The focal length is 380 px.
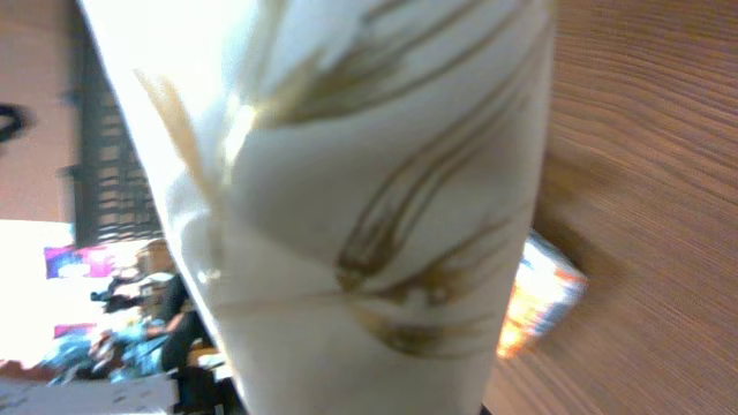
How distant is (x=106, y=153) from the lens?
462 millimetres

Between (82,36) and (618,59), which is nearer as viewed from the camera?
(618,59)

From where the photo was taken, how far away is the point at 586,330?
0.227 metres

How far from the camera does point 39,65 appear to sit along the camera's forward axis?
2.358 feet

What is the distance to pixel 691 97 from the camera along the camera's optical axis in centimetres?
19.0

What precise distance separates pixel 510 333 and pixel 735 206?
0.137m

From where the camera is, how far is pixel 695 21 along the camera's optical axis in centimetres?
19.0

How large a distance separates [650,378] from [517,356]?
0.078 m

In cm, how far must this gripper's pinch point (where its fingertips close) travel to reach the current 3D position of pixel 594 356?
19.6

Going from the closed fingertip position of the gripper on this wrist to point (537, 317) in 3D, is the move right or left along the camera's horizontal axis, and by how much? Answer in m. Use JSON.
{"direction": "right", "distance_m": 0.109}

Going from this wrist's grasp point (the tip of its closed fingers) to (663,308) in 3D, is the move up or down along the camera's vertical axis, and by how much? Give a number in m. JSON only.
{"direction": "down", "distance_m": 0.019}

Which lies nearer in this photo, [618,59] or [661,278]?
[661,278]

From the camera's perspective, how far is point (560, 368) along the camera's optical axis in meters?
0.073

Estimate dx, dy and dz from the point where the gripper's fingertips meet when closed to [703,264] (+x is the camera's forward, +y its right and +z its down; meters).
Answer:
(0.089, 0.168, -0.006)

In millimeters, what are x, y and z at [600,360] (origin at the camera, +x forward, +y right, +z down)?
(220, 139, 91)

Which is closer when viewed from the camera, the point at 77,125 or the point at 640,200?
the point at 640,200

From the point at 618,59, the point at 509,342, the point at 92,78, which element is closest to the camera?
the point at 618,59

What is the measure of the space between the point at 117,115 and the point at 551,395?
518mm

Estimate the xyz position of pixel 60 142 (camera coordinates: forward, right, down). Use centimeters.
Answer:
(79.1, -65.2, -13.6)

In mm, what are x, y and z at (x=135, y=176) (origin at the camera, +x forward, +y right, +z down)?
(502, -311, -40)

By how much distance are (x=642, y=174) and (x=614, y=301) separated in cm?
7.4

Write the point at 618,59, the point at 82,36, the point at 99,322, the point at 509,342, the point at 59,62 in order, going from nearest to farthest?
the point at 618,59 → the point at 509,342 → the point at 82,36 → the point at 59,62 → the point at 99,322

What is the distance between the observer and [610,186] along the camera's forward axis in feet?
0.718

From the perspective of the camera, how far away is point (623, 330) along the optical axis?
0.691 ft

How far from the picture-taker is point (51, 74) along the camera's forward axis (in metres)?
0.731

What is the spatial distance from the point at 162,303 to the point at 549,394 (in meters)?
2.276

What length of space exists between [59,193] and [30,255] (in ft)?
5.579
